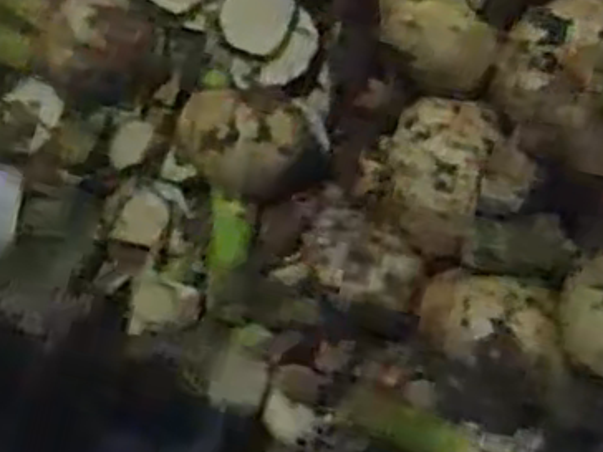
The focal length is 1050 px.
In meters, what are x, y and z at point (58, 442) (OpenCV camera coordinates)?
(-0.107, 0.095, 0.465)

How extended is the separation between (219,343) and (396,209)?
12.5 centimetres

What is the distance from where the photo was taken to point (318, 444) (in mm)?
463

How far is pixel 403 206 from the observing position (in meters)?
0.384

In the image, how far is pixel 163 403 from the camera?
18.48 inches

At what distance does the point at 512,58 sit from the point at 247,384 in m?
0.192

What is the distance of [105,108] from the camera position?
483mm

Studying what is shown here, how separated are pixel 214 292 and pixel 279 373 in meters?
0.046

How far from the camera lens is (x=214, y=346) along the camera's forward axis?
1.541 ft

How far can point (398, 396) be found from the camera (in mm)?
420

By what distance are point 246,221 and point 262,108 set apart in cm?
5.0

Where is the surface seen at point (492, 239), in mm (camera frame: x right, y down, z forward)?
(66, 4, 367)

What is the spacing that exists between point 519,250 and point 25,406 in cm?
23.3

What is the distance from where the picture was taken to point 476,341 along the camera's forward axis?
36.7cm

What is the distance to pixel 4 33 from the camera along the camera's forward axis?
49.6 centimetres

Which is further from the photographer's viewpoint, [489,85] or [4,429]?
[4,429]

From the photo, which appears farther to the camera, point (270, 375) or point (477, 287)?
point (270, 375)

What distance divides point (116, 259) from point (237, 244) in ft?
0.190

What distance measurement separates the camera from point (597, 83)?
34.3 cm

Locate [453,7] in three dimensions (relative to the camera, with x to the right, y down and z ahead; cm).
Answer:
(5.2, -7.6, 36.2)
